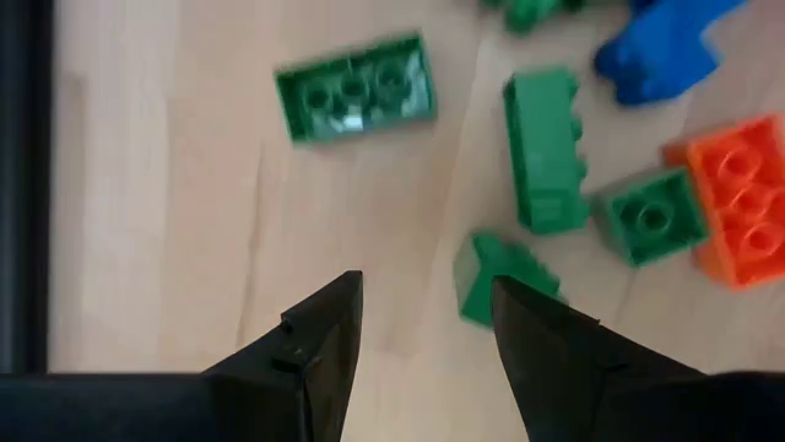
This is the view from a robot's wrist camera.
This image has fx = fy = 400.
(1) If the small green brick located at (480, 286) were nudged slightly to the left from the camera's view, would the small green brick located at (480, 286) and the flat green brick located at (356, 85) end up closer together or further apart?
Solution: Closer together
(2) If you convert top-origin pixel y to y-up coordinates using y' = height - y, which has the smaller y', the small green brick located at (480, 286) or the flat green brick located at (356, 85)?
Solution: The small green brick
